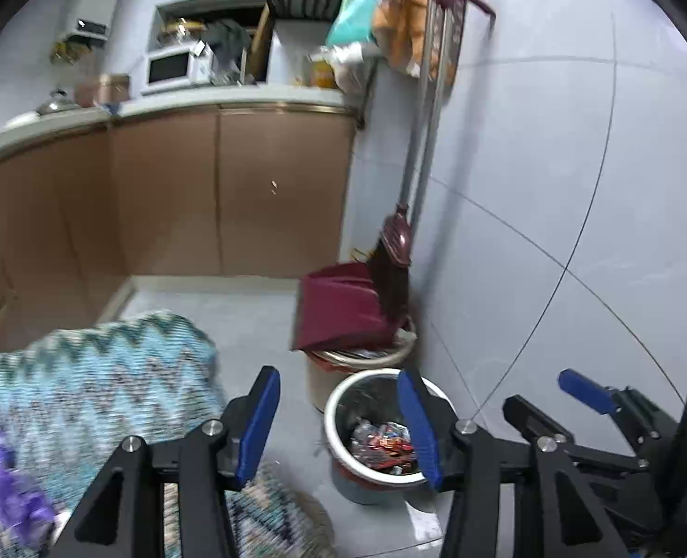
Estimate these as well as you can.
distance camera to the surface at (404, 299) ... 508 mm
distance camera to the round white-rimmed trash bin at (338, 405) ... 481 mm
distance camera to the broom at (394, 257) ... 524 mm
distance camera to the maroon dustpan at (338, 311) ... 636 mm
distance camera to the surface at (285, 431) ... 663 mm
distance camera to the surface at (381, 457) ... 484 mm
